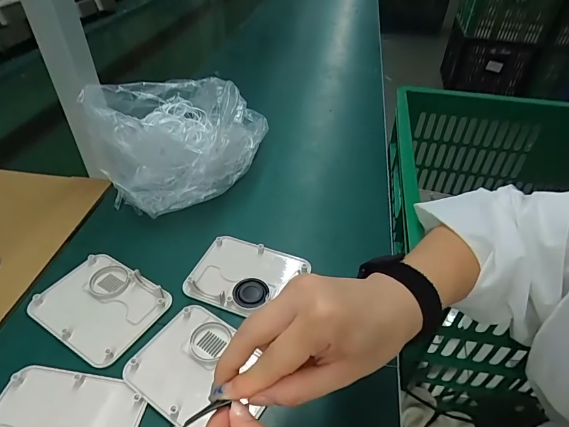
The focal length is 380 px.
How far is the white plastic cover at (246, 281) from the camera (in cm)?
43.1
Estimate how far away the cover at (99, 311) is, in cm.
40.0
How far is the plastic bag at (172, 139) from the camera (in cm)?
54.8
